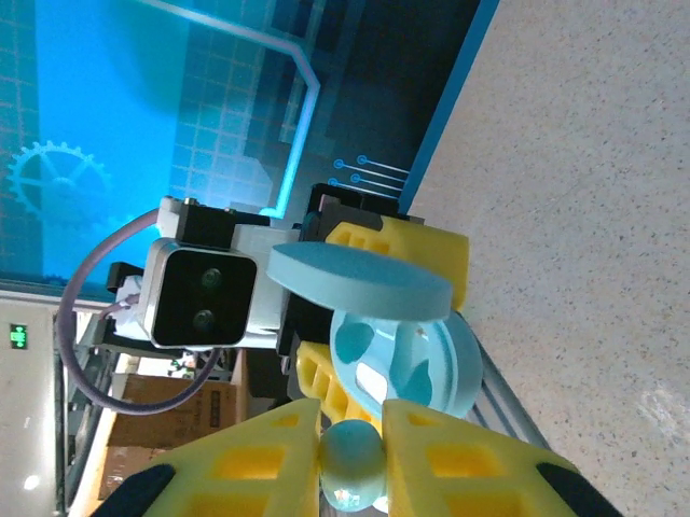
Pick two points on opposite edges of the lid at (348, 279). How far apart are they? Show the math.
True size ≈ 5.1 cm
Endpoints: (268, 263), (450, 300)
Apparent size = sqrt((450 - 268)^2 + (300 - 263)^2) = 186 px
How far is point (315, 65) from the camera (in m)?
0.667
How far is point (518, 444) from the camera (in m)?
0.068
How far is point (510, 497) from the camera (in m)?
0.057
